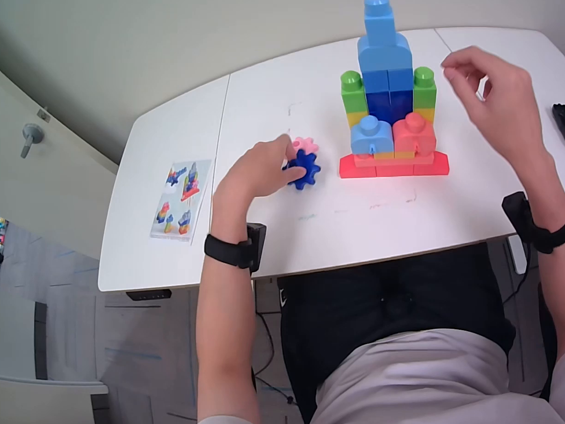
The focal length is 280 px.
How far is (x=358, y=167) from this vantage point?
0.451 m

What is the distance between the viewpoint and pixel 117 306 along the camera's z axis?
157.0 cm

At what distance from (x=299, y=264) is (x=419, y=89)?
335 mm

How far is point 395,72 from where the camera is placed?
0.296 meters

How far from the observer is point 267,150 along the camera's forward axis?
40.1cm

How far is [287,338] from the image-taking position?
21.99 inches

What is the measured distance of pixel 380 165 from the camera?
1.445 ft

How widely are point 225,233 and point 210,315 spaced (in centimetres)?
11.1

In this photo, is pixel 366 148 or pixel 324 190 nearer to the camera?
pixel 366 148

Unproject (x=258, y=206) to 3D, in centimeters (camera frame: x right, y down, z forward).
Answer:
(-4.6, -1.1, 53.8)

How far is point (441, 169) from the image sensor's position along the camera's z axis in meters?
0.422

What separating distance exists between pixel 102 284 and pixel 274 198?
54.2cm

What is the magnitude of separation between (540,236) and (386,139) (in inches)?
9.87

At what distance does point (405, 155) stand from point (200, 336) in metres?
0.406

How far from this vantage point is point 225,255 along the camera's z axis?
14.12 inches

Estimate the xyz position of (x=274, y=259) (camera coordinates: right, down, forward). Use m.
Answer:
(-0.014, 0.082, 0.489)

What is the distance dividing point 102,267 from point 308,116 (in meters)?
0.668

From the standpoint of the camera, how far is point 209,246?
14.58 inches

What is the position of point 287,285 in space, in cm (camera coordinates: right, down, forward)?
(0.8, 14.9, 56.0)
